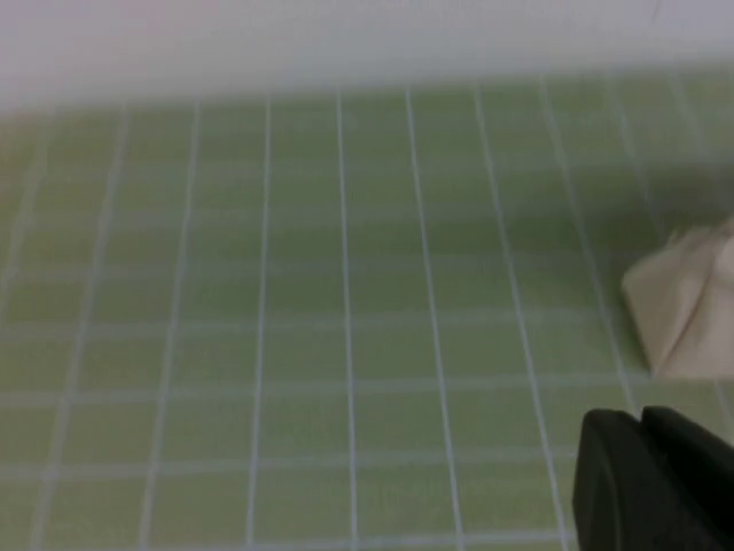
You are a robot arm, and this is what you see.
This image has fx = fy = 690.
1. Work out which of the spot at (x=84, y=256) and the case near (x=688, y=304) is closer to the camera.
The case near (x=688, y=304) is in front.
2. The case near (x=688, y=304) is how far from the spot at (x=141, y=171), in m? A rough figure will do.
It comes to 0.33 m.
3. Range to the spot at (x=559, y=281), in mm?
406 mm.
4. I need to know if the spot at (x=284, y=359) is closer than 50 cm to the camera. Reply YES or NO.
YES.
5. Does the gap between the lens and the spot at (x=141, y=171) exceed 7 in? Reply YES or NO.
YES.
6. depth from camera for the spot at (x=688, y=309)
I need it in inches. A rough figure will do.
It's 13 in away.
